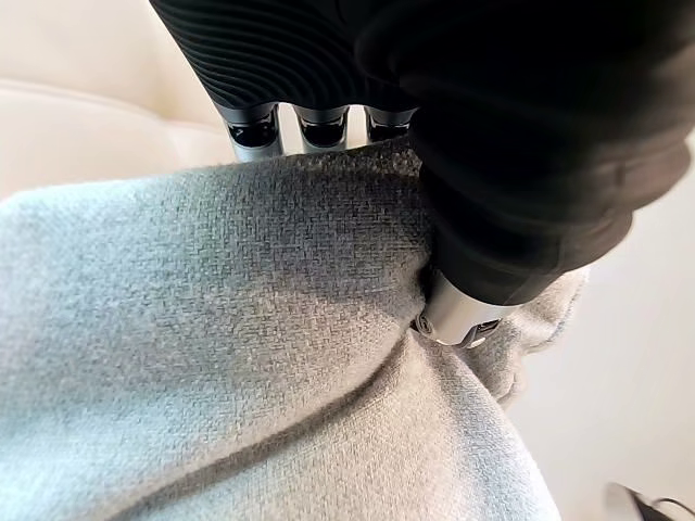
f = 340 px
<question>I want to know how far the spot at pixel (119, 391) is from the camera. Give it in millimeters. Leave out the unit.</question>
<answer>79</answer>
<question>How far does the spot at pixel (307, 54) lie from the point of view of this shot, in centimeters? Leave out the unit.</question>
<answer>6.4</answer>
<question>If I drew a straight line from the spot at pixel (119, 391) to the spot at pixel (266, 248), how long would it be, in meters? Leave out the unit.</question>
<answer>0.050</answer>
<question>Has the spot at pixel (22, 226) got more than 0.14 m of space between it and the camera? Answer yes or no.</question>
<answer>No.</answer>
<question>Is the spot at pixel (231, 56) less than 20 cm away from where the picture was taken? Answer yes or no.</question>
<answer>Yes.</answer>
